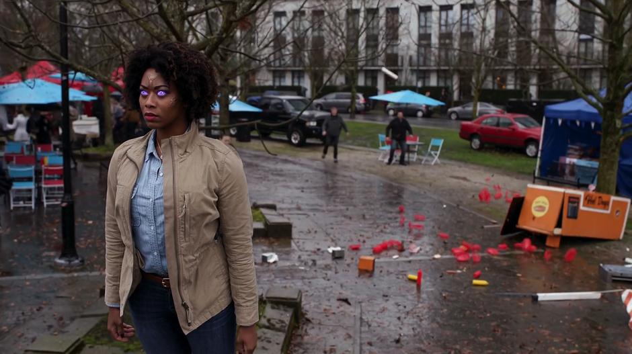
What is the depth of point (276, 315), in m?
5.680
